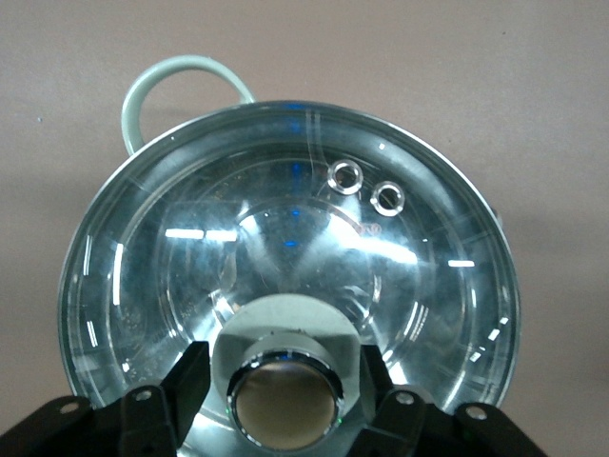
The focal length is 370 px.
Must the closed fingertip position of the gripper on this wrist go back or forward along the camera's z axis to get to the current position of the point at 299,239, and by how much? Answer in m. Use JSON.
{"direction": "forward", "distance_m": 0.037}

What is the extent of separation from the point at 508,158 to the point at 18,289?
444mm

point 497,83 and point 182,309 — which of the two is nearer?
point 182,309

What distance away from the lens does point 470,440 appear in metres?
0.097

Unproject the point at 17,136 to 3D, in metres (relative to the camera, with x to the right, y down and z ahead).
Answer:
(-0.240, -0.079, 0.302)

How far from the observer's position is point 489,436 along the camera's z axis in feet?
0.310

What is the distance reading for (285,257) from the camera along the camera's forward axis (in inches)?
8.00

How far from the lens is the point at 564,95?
0.304 m

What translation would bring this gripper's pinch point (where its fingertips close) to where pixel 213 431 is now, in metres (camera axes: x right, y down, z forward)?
(-0.040, 0.045, 0.033)

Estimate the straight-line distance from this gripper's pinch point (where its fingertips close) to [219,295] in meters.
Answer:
0.065

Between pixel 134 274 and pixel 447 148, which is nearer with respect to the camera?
pixel 134 274

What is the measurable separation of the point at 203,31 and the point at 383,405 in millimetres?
296

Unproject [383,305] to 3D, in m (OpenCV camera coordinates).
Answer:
(0.043, 0.041, 0.210)

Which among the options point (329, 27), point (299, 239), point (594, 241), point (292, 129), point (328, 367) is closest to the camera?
point (328, 367)

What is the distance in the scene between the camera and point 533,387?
0.350 meters

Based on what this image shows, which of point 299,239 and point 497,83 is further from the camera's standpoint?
point 497,83

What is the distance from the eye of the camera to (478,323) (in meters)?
0.196

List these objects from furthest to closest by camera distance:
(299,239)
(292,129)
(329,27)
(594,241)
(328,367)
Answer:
(594,241) → (329,27) → (299,239) → (292,129) → (328,367)

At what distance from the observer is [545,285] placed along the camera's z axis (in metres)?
0.333

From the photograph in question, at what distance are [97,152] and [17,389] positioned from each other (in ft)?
0.780

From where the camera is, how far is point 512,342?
0.626 ft

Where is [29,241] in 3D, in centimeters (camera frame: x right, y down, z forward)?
(-24.1, 0.8, 31.8)

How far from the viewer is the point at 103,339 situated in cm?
19.6

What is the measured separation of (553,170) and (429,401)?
0.282 m

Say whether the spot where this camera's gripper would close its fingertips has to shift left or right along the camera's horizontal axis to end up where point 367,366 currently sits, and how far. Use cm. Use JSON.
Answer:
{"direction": "right", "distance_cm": 3.3}

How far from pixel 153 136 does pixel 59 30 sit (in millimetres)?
106
